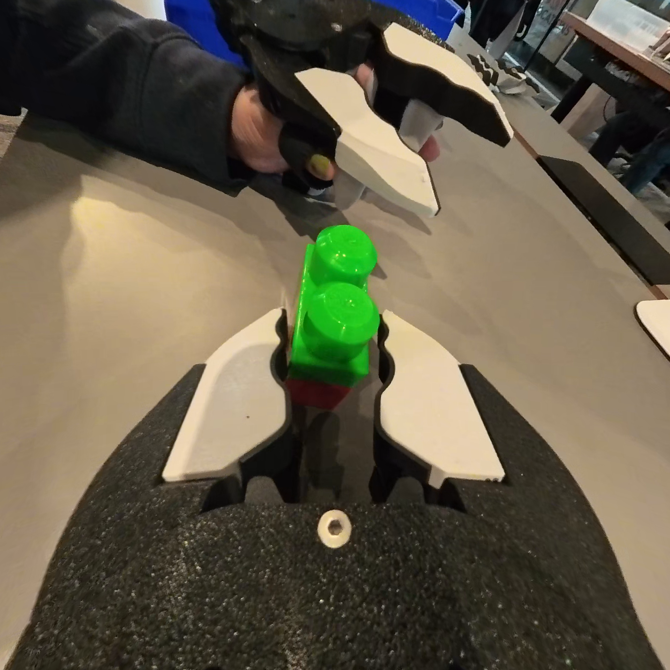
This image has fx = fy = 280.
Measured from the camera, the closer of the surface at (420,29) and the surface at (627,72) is the surface at (420,29).
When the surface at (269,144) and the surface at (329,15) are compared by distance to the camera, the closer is the surface at (329,15).
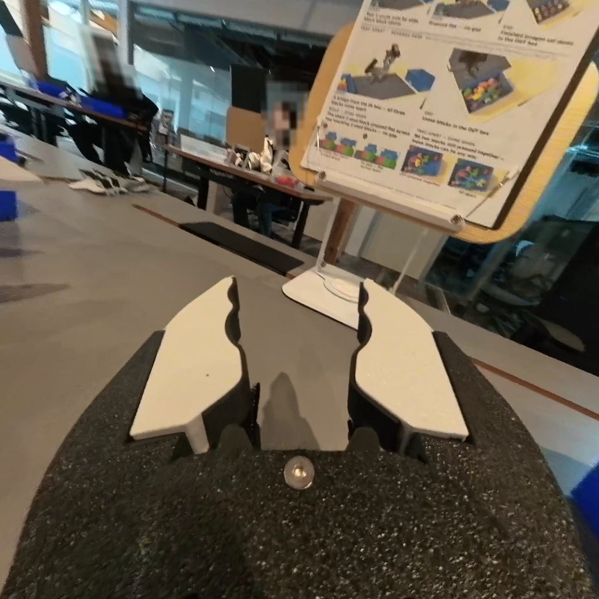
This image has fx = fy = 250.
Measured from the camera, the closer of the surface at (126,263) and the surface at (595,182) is the surface at (126,263).
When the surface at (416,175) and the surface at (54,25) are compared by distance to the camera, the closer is the surface at (416,175).
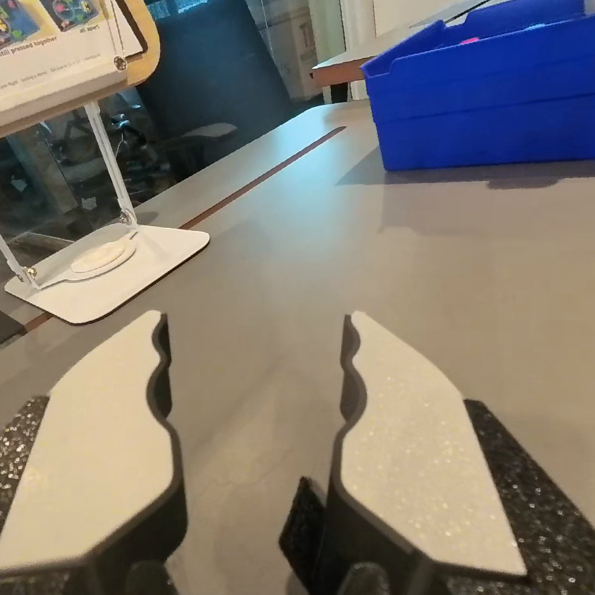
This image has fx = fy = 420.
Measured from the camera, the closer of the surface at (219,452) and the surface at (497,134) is the surface at (219,452).
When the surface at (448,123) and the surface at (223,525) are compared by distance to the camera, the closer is the surface at (223,525).
